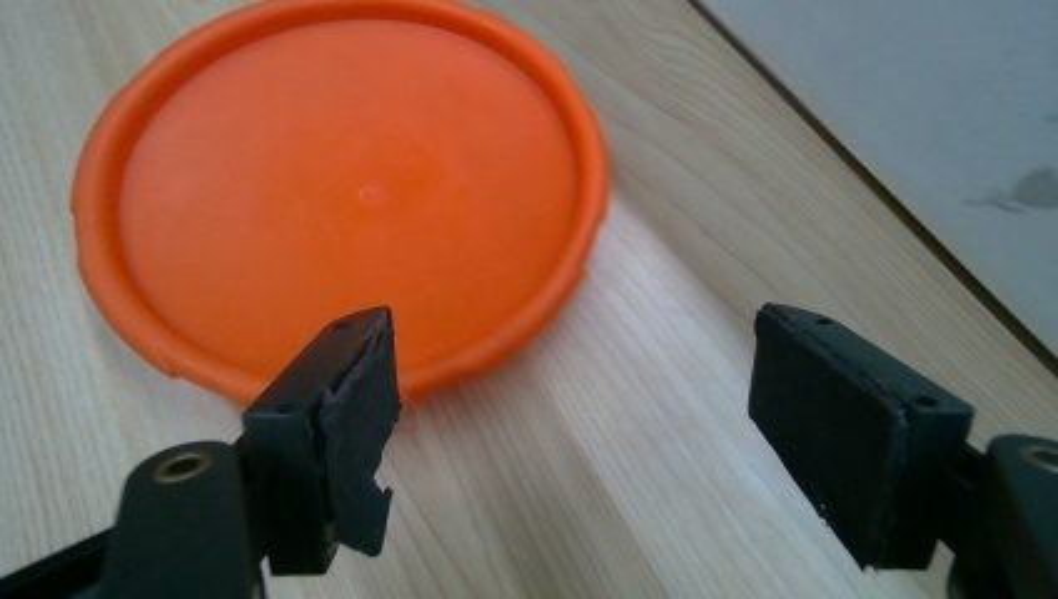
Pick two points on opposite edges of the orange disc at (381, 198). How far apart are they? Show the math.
Physical size ≈ 14.8 cm
Opposite edges: (73, 208), (604, 192)
Size in the image = √((604 - 73)² + (208 - 192)²) = 531 px
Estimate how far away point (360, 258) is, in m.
0.159
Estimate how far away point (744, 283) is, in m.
0.172
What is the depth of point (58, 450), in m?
0.140
